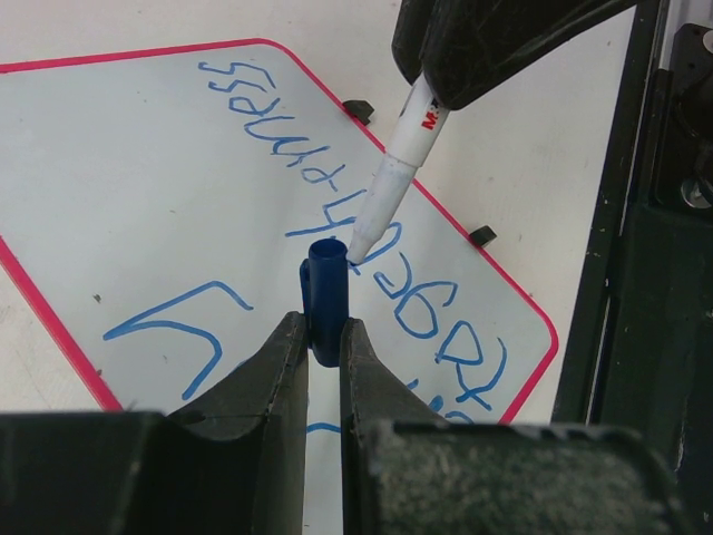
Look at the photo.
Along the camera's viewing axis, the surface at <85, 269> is 22.8 cm out.
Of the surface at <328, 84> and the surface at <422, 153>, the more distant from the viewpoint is the surface at <328, 84>.
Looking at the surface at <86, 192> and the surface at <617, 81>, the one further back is the surface at <617, 81>.
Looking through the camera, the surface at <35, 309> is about 20.8 cm away.
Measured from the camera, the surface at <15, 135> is 25.2 cm away.
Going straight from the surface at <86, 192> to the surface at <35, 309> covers 7.3 cm.
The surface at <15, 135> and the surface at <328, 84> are 26.7 cm apart.
